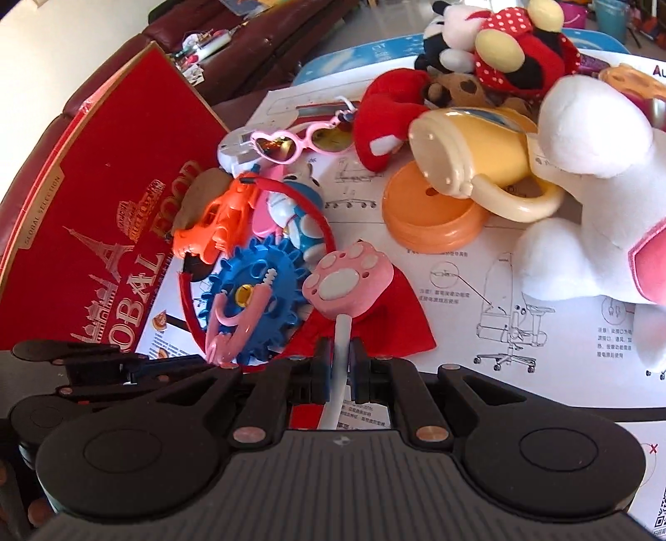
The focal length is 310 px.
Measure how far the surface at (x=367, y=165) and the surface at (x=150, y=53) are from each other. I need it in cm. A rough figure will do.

32 cm

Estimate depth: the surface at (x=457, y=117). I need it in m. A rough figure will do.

0.17 m

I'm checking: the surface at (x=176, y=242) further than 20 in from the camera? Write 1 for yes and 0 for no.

0

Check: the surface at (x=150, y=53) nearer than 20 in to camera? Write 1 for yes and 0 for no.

1

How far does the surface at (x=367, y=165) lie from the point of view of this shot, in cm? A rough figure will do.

28 cm

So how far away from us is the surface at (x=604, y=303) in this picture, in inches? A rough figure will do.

6 in

